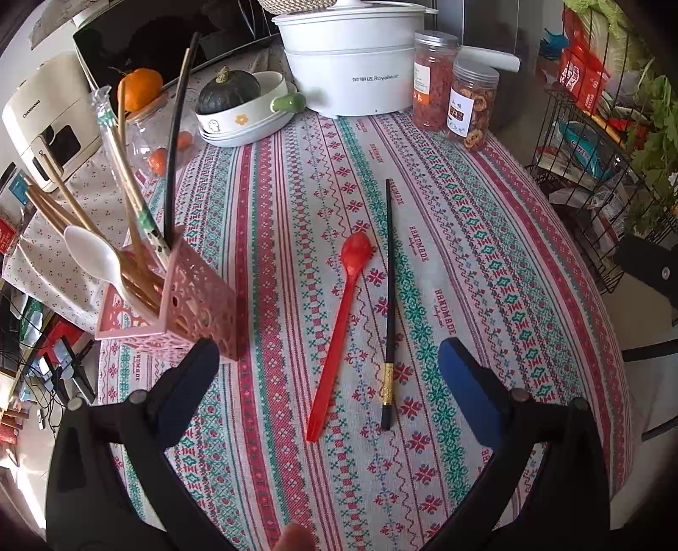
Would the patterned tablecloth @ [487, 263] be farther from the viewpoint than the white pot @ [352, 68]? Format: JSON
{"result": false}
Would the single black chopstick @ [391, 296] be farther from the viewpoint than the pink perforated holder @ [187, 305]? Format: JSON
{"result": true}
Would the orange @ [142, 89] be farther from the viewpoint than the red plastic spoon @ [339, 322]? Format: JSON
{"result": true}
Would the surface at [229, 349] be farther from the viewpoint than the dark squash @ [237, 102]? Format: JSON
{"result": false}
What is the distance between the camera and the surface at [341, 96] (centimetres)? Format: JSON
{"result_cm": 30.7}
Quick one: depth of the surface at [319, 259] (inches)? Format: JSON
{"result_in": 9.4}
